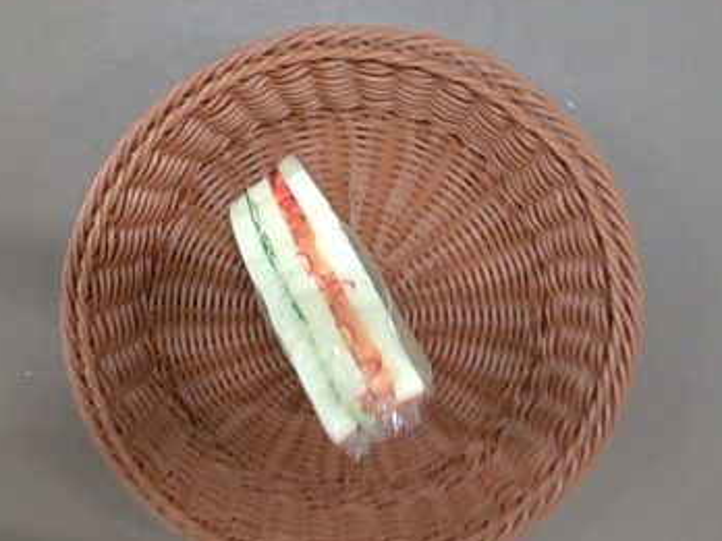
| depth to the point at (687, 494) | 494mm. |
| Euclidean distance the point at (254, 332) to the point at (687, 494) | 278mm. |
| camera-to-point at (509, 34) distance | 444mm. |
